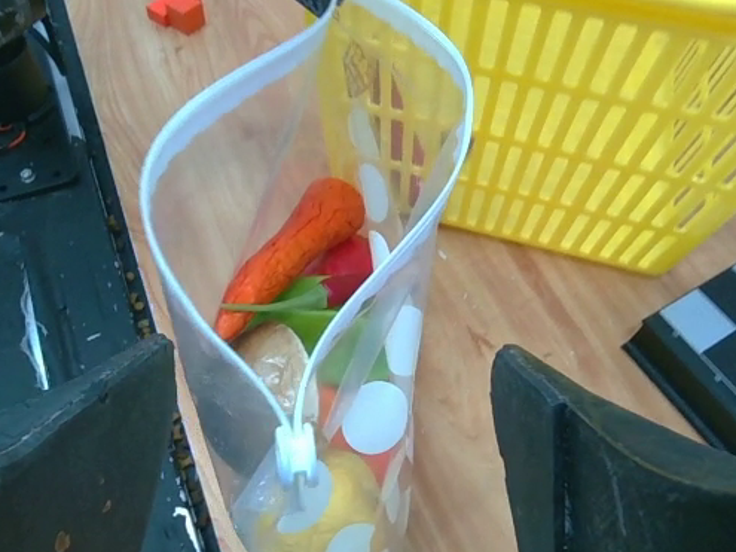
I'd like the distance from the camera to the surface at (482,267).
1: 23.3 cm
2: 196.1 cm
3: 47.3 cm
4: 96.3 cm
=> 3
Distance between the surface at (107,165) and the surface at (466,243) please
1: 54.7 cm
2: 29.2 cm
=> 2
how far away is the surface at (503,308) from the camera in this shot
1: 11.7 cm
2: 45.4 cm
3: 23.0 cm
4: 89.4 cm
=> 2
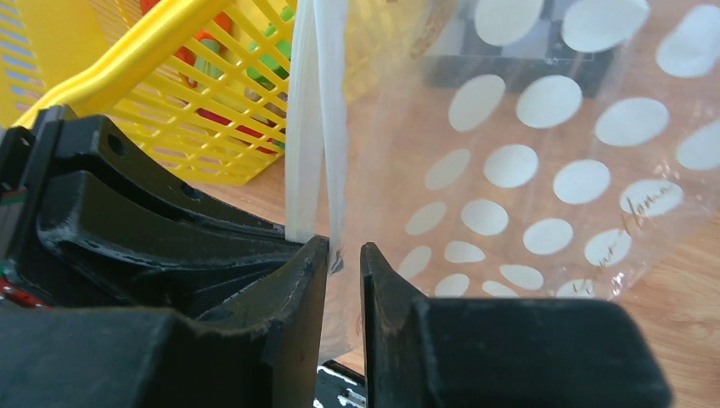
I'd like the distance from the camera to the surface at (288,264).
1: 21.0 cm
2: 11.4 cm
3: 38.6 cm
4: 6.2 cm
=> 2
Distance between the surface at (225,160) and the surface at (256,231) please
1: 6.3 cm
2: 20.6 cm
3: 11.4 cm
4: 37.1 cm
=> 2
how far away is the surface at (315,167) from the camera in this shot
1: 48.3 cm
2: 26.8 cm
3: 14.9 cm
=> 3
